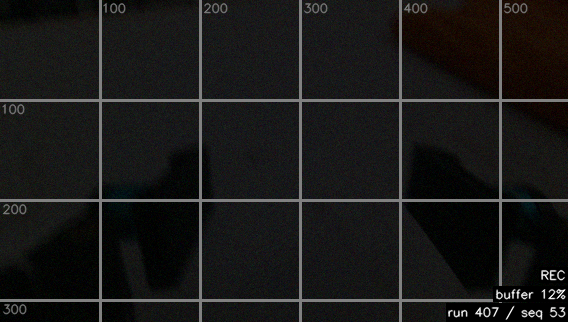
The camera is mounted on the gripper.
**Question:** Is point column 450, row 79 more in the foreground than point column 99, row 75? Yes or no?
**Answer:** no

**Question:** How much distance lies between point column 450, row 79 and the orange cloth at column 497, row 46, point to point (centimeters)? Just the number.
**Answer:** 4.3

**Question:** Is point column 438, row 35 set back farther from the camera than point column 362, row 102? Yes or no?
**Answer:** yes

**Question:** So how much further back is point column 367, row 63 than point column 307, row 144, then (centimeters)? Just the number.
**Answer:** 8.8

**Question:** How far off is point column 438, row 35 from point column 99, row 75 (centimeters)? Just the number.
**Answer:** 30.4

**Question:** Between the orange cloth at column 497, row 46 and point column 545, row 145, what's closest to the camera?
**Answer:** point column 545, row 145

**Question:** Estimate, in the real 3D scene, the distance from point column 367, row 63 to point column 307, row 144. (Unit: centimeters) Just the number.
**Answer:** 13.7

